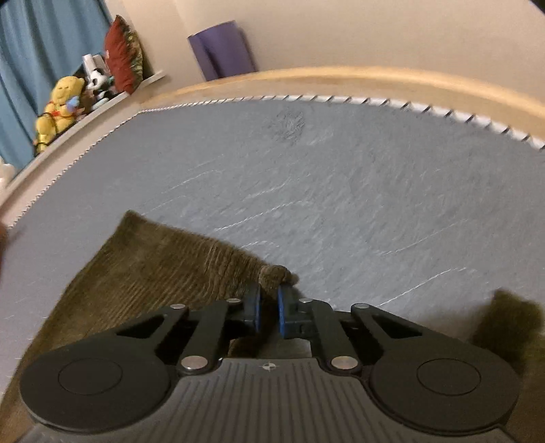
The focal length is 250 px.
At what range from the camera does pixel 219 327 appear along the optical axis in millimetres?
78

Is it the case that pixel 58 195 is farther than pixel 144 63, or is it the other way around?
pixel 144 63

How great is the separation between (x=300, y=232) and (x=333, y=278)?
0.195 feet

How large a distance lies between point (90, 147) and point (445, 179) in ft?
4.092

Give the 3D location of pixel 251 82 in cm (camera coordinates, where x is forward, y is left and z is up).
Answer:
(52.8, 5.3, 36.1)

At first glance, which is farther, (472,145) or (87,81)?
(87,81)

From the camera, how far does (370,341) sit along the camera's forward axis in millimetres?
72

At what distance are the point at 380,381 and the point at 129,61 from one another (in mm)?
1289

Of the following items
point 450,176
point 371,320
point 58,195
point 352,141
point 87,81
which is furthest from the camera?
point 87,81

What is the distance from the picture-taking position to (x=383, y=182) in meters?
0.249

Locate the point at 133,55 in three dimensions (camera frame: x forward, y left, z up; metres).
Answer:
(0.800, 0.625, 0.799)

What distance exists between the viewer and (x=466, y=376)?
0.044 meters

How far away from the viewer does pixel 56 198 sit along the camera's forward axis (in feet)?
1.969

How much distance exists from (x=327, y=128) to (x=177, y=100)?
0.674 m

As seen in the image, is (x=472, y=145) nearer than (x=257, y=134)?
Yes

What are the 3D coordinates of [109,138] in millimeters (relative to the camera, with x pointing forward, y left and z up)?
(852, 686, 402)

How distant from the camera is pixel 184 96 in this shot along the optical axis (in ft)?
2.412

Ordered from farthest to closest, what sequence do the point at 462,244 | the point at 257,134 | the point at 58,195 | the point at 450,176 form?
the point at 58,195 → the point at 257,134 → the point at 450,176 → the point at 462,244

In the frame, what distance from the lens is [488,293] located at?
137mm

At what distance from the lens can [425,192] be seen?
0.731 feet

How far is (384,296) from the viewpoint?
0.168 meters

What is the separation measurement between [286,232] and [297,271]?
0.046 m

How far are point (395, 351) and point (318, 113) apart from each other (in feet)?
1.394
